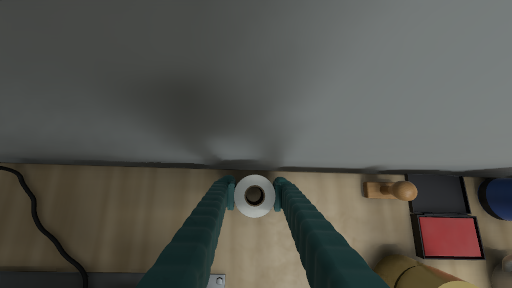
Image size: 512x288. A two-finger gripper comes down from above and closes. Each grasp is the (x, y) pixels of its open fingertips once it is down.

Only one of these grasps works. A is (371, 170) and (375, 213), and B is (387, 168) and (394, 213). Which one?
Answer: B

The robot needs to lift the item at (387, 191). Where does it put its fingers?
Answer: [[391, 175], [396, 206]]

